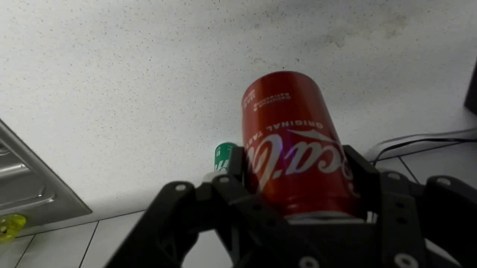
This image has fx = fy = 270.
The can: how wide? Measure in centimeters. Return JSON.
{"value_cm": 5.2}
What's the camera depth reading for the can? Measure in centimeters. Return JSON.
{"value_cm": 15.1}
